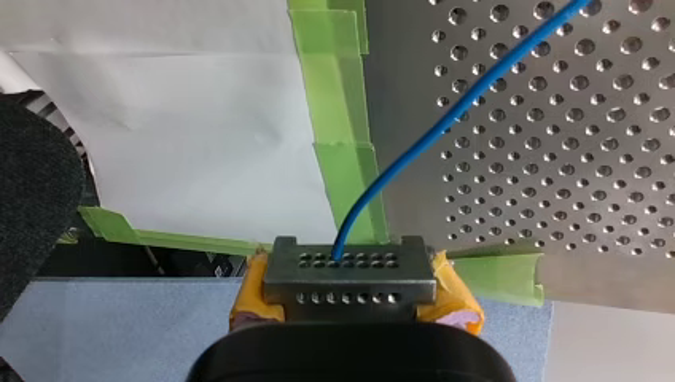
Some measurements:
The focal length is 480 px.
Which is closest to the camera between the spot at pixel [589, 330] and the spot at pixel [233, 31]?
The spot at pixel [233, 31]
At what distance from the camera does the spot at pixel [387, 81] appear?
Approximately 28.1 cm
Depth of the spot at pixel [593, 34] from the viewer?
Approximately 23.0 cm
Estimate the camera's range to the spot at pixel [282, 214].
Approximately 40.4 cm
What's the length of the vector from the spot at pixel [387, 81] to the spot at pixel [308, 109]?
Approximately 5.9 cm
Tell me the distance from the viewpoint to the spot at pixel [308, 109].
Approximately 31.3 cm
